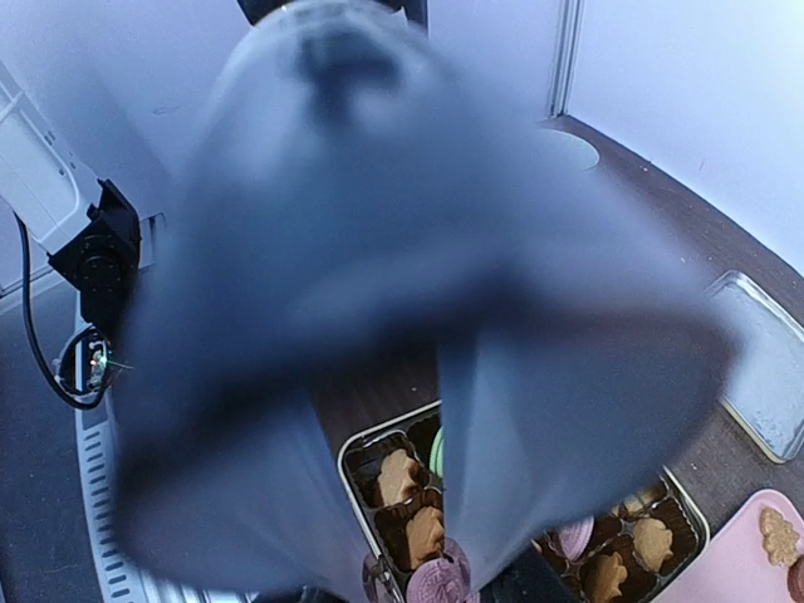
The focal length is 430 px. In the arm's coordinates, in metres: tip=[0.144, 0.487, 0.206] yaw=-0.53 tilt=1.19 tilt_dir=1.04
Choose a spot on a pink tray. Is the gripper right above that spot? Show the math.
Pink tray: pixel (733, 572)
Where the gripper would land: (419, 584)
Error right in the picture ≈ 0.234 m
Error up in the picture ≈ -0.027 m, ignoring height (the point only appears above the landing spot because of the viewpoint)
Picture right, in the arm's axes = (cos(yaw), sin(yaw)) = (cos(-0.53), sin(-0.53)) = (0.863, -0.506)
Picture up, in the arm's axes = (-sin(yaw), cos(yaw)) = (0.506, 0.863)
Move = error right · picture right + error up · picture up = 0.234 · (0.863, -0.506) + (-0.027) · (0.506, 0.863) = (0.188, -0.142) m
New position = tip + move = (0.144, 0.487) + (0.188, -0.142) = (0.332, 0.345) m
Length of the move = √(0.188² + (-0.142)²) = 0.236 m
Lined up (within 0.02 m)? 0.236 ≥ 0.02, so no
